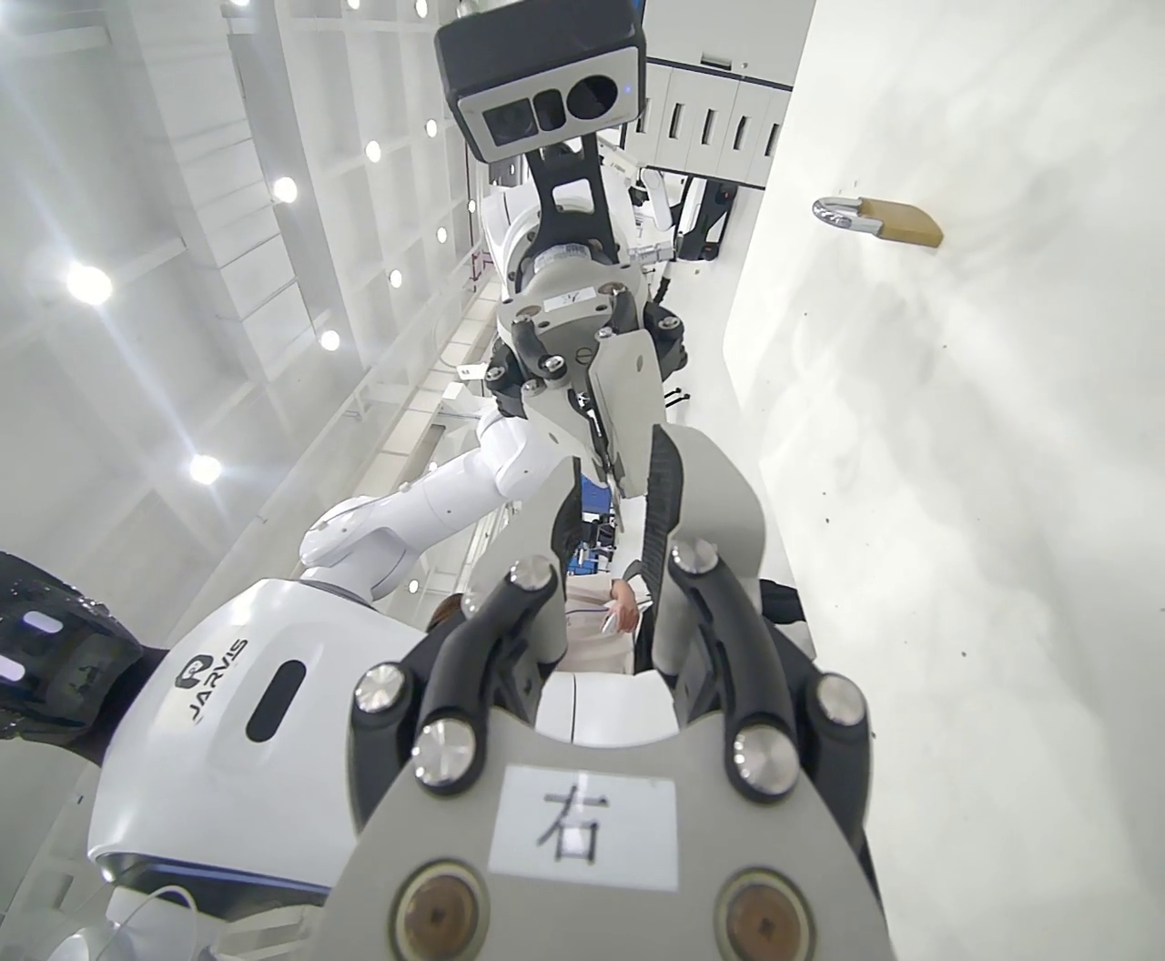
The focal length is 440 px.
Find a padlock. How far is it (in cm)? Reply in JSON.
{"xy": [878, 221], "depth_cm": 22.1}
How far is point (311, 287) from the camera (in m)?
3.909
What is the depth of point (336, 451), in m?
4.466
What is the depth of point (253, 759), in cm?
33.4
